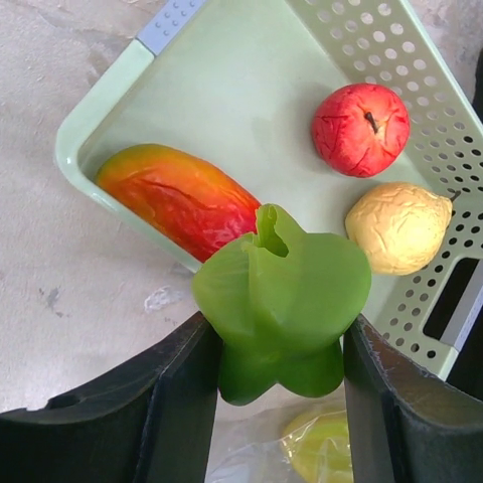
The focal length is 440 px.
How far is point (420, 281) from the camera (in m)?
0.383
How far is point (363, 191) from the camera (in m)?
0.367
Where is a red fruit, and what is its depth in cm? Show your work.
Pixel: (360, 125)
Opposite edges: (327, 163), (396, 94)
Size in pixels = sqrt((396 - 327)^2 + (163 - 94)^2) = 98 px
Actual size ≈ 6.5 cm
Distance from the camera = focal length * actual size / size in pixels = 440 * 6.5 / 98 = 29.2 cm
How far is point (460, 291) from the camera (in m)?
0.356
